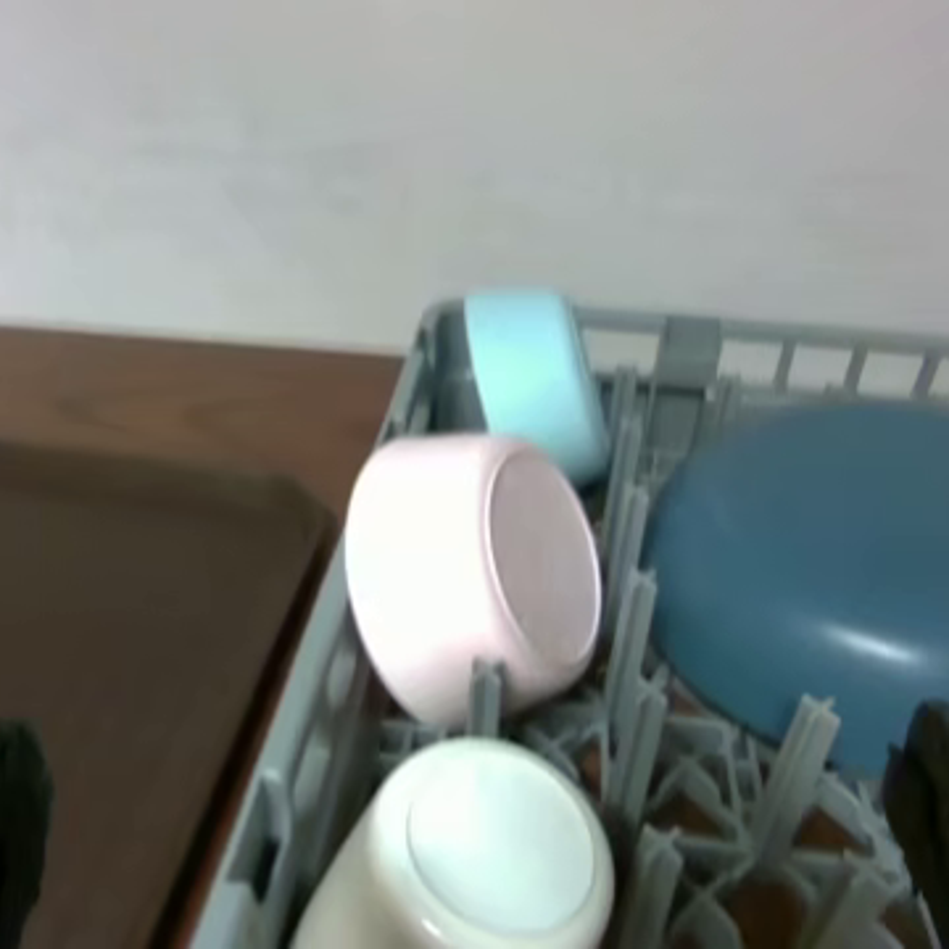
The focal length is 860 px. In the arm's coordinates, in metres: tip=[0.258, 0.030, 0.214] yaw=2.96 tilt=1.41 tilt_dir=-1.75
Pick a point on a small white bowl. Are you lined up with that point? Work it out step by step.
Small white bowl: pixel (473, 562)
Where the gripper would land if lowered straight down: below the image
Error right in the image ≈ 0.005 m
Error up in the image ≈ 0.166 m
Image right, in the arm's axes = (cos(yaw), sin(yaw)) = (cos(2.96), sin(2.96)) = (-0.984, 0.181)
Image up, in the arm's axes = (-sin(yaw), cos(yaw)) = (-0.181, -0.984)
Move = error right × image right + error up × image up = 0.005 × (-0.984, 0.181) + 0.166 × (-0.181, -0.984) = (-0.035, -0.162) m
New position = tip + move = (0.258, 0.030) + (-0.035, -0.162) = (0.223, -0.132) m
Distance to move = √((-0.035)² + (-0.162)²) = 0.166 m
Lined up (within 0.02 m)? 0.166 ≥ 0.02, so no
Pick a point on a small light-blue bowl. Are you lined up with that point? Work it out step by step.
Small light-blue bowl: pixel (525, 351)
Where the gripper would land if lowered straight down: below the image
Error right in the image ≈ 0.029 m
Error up in the image ≈ 0.294 m
Image right, in the arm's axes = (cos(yaw), sin(yaw)) = (cos(2.96), sin(2.96)) = (-0.984, 0.181)
Image up, in the arm's axes = (-sin(yaw), cos(yaw)) = (-0.181, -0.984)
Move = error right × image right + error up × image up = 0.029 × (-0.984, 0.181) + 0.294 × (-0.181, -0.984) = (-0.082, -0.284) m
New position = tip + move = (0.258, 0.030) + (-0.082, -0.284) = (0.176, -0.254) m
Distance to move = √((-0.082)² + (-0.284)²) = 0.296 m
Lined up (within 0.02 m)? 0.296 ≥ 0.02, so no
